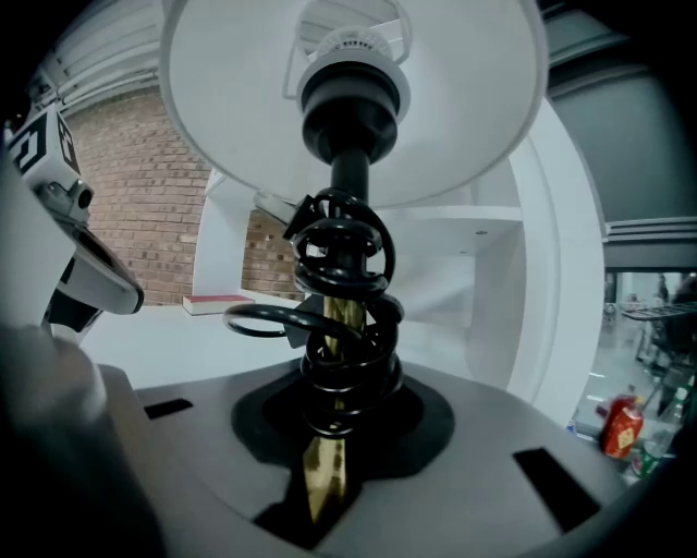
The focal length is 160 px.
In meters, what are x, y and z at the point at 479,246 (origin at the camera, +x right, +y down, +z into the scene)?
(0.218, -0.049, 0.232)

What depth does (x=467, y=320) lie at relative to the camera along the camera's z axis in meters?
0.373

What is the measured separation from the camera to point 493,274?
201 mm

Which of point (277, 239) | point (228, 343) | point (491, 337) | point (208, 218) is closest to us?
point (491, 337)

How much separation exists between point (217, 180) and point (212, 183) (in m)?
0.057

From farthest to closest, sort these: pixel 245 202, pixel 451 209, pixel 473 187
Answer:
pixel 245 202 → pixel 473 187 → pixel 451 209

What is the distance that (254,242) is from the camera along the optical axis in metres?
0.869

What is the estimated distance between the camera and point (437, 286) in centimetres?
44.2

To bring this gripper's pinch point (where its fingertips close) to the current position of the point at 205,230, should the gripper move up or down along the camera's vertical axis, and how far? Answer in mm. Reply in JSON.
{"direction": "up", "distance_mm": 255}

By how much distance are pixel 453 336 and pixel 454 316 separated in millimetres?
94

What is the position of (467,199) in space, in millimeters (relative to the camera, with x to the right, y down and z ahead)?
(282, -182, 323)

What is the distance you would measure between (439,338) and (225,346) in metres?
0.483

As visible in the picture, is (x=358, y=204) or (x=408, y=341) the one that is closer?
(x=358, y=204)

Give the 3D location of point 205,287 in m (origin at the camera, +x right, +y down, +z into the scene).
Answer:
(-0.647, 0.049, 0.602)

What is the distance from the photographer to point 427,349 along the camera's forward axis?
348mm

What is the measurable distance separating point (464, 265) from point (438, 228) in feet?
0.952

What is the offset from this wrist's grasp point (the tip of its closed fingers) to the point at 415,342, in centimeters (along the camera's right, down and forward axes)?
(16.6, 10.7, 25.9)

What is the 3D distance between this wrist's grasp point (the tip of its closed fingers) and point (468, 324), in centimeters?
42.1

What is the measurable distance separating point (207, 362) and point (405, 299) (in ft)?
1.719

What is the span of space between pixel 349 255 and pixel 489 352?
25.5 centimetres

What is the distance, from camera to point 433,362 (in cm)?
29.6

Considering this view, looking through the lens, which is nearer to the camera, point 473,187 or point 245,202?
point 473,187

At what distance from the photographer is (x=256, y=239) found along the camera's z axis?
0.873 meters

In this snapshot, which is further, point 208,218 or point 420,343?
point 208,218

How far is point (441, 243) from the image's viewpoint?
25.0 cm

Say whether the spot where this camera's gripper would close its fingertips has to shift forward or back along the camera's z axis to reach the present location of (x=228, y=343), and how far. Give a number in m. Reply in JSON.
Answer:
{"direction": "forward", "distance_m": 0.205}

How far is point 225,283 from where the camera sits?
688mm
